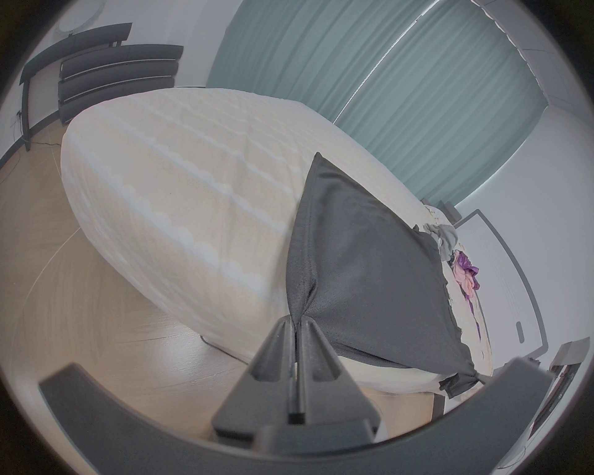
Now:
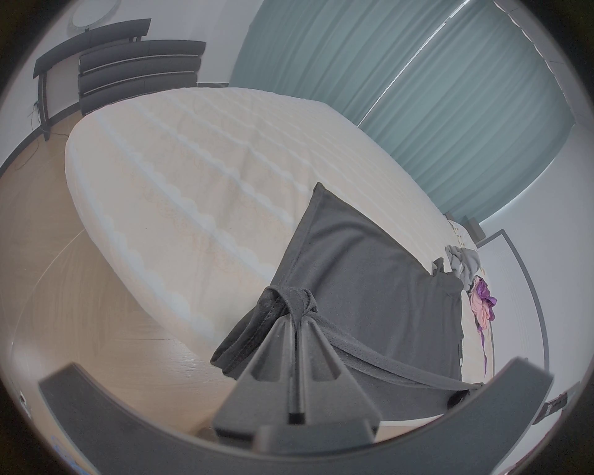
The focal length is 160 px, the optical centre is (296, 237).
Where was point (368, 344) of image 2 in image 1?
[369, 287]
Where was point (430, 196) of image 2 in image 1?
[406, 184]
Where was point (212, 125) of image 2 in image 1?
[210, 119]
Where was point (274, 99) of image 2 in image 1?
[256, 99]
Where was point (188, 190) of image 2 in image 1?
[204, 165]
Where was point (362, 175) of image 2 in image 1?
[342, 163]
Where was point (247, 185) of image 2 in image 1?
[252, 165]
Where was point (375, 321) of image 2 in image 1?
[371, 269]
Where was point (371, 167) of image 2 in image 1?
[349, 157]
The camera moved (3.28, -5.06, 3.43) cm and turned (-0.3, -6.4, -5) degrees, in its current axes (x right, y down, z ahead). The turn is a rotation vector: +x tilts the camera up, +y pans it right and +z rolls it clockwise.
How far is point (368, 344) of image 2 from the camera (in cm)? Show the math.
In image 1: (369, 287)
Lens distortion: too large to triangulate
Depth by eye ≈ 16.0 cm
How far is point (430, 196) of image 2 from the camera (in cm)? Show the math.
In image 1: (406, 184)
Lens distortion: too large to triangulate
Depth by eye ≈ 134.0 cm
